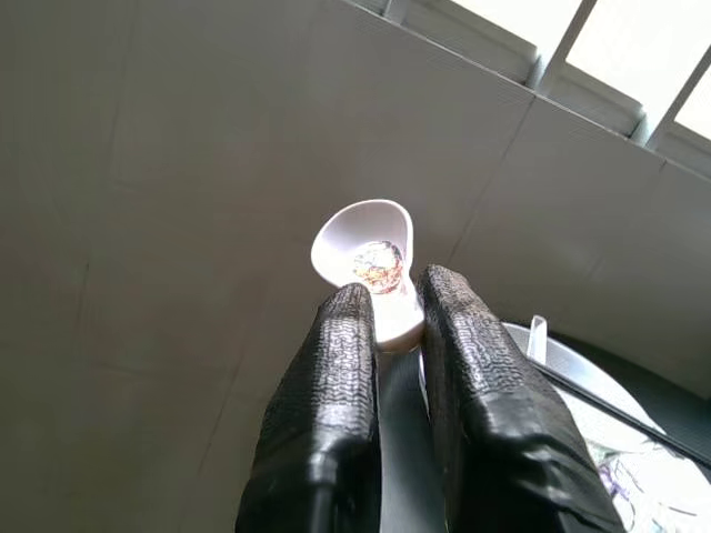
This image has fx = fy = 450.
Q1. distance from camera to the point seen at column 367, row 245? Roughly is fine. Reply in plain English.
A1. From where the picture was taken, the point seen at column 367, row 245 is about 0.16 meters away.

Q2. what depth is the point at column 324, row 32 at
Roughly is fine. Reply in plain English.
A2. Seen from the camera, the point at column 324, row 32 lies at a depth of 0.42 meters.

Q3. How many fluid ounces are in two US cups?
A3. Two US cups hold 16 US fluid ounces.

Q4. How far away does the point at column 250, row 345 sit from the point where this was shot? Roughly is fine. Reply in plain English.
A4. The distance from the camera to the point at column 250, row 345 is 0.56 meters.

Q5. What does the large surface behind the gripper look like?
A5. It is a plain grey surface with thin seam lines, next to bright window-like panels.

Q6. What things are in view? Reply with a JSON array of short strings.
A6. ["black gripper fingers", "white scoop-shaped object", "white round container", "black cable or rod", "grey panelled surface", "bright window-like panels"]

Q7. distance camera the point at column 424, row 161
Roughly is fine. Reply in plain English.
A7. The point at column 424, row 161 is at a depth of 0.48 meters.

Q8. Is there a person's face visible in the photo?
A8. No, there isn't.

